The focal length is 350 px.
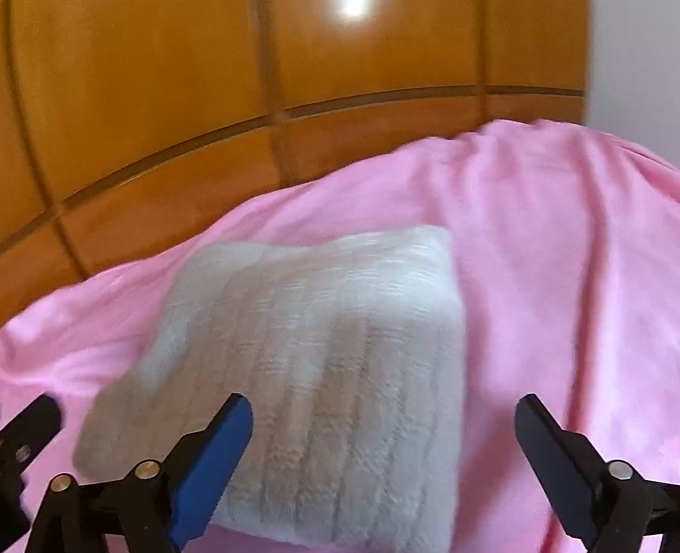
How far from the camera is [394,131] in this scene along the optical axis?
1.692ft

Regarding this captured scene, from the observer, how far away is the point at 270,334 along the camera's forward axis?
0.20 m

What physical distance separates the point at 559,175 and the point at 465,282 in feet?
0.93

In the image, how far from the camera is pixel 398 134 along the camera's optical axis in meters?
0.52

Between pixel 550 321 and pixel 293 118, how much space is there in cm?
41.5

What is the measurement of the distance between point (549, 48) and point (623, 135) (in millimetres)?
303

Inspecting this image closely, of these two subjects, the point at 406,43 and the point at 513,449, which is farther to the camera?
the point at 406,43

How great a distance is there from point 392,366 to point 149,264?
0.43 m

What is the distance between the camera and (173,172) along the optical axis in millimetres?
439

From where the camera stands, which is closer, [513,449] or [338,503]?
[338,503]

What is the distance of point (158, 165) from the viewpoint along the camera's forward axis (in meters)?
0.43

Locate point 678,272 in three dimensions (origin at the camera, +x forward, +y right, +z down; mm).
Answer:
(246, 371, -15)

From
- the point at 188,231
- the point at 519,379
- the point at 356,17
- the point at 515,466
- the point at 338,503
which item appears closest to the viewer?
the point at 338,503

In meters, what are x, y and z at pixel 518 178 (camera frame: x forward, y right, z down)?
(0.421, 0.242, -0.141)

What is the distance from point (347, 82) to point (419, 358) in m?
0.43

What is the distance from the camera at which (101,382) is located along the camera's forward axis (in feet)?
0.87

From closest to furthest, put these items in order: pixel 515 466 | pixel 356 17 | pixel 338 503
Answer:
pixel 338 503 → pixel 515 466 → pixel 356 17

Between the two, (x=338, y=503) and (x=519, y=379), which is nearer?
(x=338, y=503)

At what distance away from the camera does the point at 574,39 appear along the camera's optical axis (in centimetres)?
49.1

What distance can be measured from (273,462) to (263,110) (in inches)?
17.40

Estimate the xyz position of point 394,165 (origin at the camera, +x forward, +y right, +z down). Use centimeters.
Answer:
(46.2, 7.3, -15.6)

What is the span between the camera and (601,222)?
32.2 centimetres

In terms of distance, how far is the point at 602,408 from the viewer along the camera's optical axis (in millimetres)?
174
